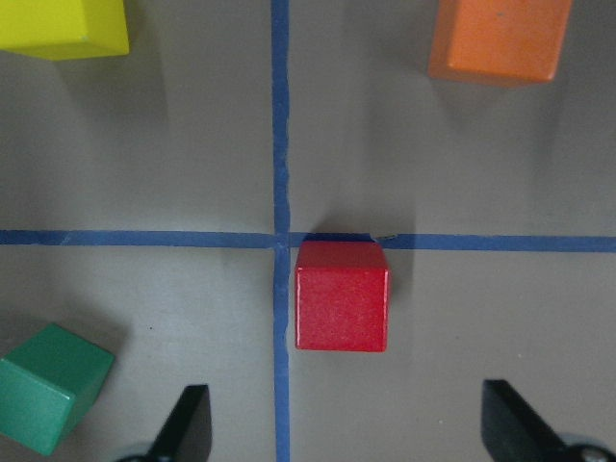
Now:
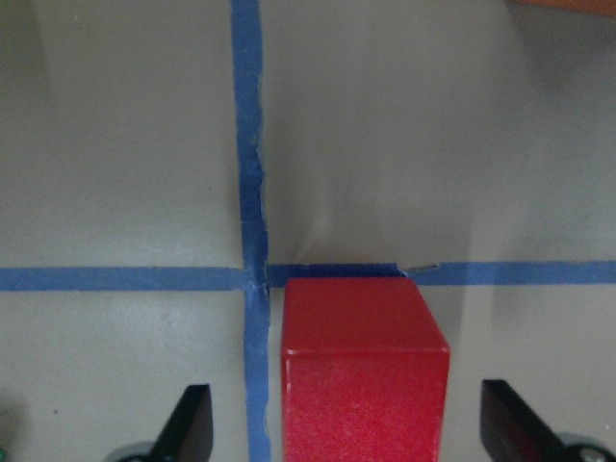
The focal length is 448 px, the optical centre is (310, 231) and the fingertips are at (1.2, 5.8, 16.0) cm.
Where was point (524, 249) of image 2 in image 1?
[450, 226]
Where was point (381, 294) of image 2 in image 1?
[358, 248]
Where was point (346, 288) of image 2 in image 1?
[337, 245]
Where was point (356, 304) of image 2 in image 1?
[341, 252]
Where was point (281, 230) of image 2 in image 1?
[298, 211]
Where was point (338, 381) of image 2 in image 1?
[327, 286]
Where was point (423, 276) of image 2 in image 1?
[387, 242]
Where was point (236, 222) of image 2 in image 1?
[271, 205]
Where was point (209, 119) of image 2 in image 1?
[257, 143]
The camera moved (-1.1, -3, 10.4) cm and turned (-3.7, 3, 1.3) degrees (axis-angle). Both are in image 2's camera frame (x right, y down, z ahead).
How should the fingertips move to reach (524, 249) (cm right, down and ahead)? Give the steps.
In image 1: (450, 226)
Lens distortion: small
Without the rotation = (450, 226) rotated by (3.7, -3, -1.3) degrees = (425, 194)
Parallax in x = 425 - 524 = -99 px
Pixels from centre = 425 - 310 = 115 px
Depth = (focal length × move right - pixels from centre × move ahead) / parallax = (448 × (-1.1) - 115 × 10.4) / (-99) = (-492.8 - 1196) / (-99) = -1688.8 / (-99) = 17.1 cm
Right of the camera = (x - centre x) × depth / focal length = (524 - 310) × 17.1 / 448 = 8.2 cm
Down from the camera = (y - centre y) × depth / focal length = (249 - 231) × 17.1 / 448 = 0.7 cm
Offset = (right, down, depth) - fingertips = (8.2, 0.7, 17.1) - (1.2, 5.8, 16.0) = (7.0, -5.1, 1.1) cm
Between the fingers? no
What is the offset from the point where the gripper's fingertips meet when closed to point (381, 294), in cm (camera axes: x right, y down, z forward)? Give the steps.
In image 1: (358, 248)
Lens distortion: small
Without the rotation = (358, 248) rotated by (3.7, -3, -1.3) degrees = (334, 218)
Parallax in y = 218 - 294 = -76 px
Pixels from centre = 218 - 231 = -13 px
Depth = (focal length × move down - pixels from centre × move ahead) / parallax = (448 × (-3) - (-13) × 10.4) / (-76) = (-1344 - (-135.2)) / (-76) = -1208.8 / (-76) = 15.9 cm
Right of the camera = (x - centre x) × depth / focal length = (381 - 310) × 15.9 / 448 = 2.5 cm
Down from the camera = (y - centre y) × depth / focal length = (294 - 231) × 15.9 / 448 = 2.2 cm
Offset = (right, down, depth) - fingertips = (2.5, 2.2, 15.9) - (1.2, 5.8, 16.0) = (1.3, -3.6, -0.1) cm
Between the fingers? no
